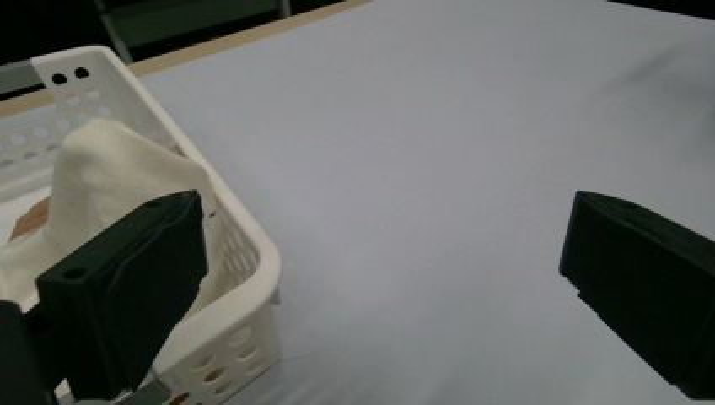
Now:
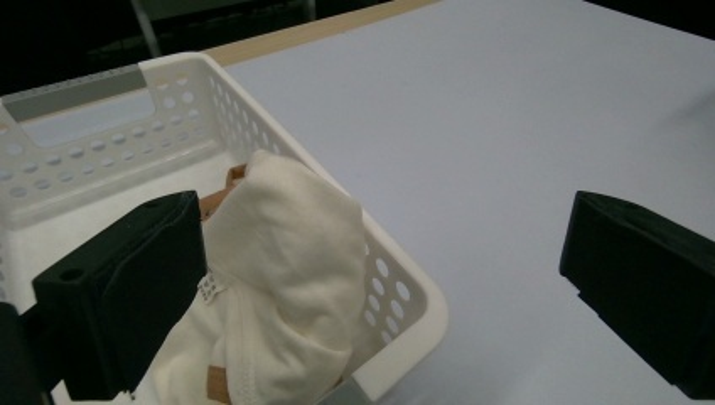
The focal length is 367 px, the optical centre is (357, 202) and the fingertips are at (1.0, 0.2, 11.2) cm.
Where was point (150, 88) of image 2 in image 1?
[47, 83]
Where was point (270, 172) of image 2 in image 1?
[87, 134]
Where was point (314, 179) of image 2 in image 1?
[133, 138]
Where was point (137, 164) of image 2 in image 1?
[45, 166]
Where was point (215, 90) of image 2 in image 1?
[118, 85]
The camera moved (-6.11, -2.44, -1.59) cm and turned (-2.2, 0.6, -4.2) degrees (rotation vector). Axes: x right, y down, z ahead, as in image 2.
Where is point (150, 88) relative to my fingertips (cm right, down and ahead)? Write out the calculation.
In image 1: (47, 83)
Lens distortion: small
Corrected for the turn = (47, 83) rotated by (2.2, -0.6, 4.2) degrees = (46, 43)
Shift in x = 46 - 150 = -104 px
Pixels from centre = 46 - 357 = -311 px
Depth = (focal length * move right - pixels from centre * move ahead) / shift = (367 * (-6.11) - (-311) * (-1.59)) / (-104) = (-2242.37 - 494.49) / (-104) = -2736.86 / (-104) = 26.3 cm
Right of the camera = (x - centre x) * depth / focal length = (150 - 357) * 26.3 / 367 = -14.8 cm
Down from the camera = (y - centre y) * depth / focal length = (88 - 202) * 26.3 / 367 = -8.2 cm
From the fingertips = (right, down, depth) - fingertips = (-14.8, -8.2, 26.3) - (1.0, 0.2, 11.2) = (-15.8, -8.4, 15.1) cm
Would the fingertips close on that exact spot? no
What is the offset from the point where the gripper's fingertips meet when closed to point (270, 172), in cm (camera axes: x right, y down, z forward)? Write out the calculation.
In image 1: (87, 134)
Lens distortion: small
Corrected for the turn = (87, 134) rotated by (2.2, -0.6, 4.2) degrees = (85, 99)
Shift in x = 85 - 270 = -185 px
Pixels from centre = 85 - 357 = -272 px
Depth = (focal length * move right - pixels from centre * move ahead) / shift = (367 * (-6.11) - (-272) * (-1.59)) / (-185) = (-2242.37 - 432.48) / (-185) = -2674.85 / (-185) = 14.5 cm
Right of the camera = (x - centre x) * depth / focal length = (270 - 357) * 14.5 / 367 = -3.4 cm
Down from the camera = (y - centre y) * depth / focal length = (172 - 202) * 14.5 / 367 = -1.2 cm
From the fingertips = (right, down, depth) - fingertips = (-3.4, -1.2, 14.5) - (1.0, 0.2, 11.2) = (-4.4, -1.4, 3.3) cm
Would the fingertips close on that exact spot? no
